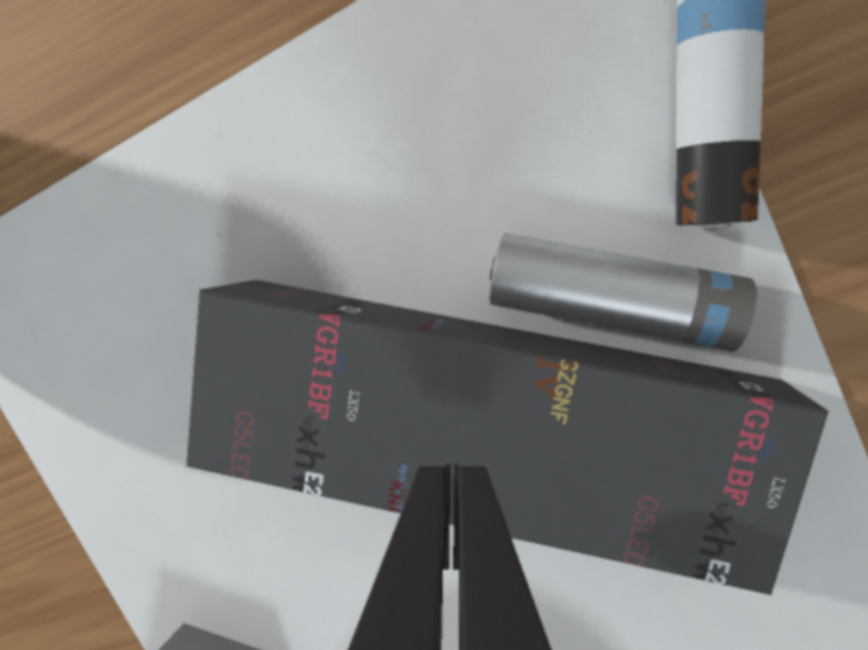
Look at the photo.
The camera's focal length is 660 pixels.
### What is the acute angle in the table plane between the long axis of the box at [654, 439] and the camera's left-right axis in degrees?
9

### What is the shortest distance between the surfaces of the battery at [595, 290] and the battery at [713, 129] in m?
0.010

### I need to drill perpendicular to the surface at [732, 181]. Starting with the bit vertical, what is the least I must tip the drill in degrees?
8

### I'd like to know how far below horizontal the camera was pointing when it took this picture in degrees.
77

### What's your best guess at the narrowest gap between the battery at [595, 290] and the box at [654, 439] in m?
0.007

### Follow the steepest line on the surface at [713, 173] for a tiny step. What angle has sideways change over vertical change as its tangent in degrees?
73

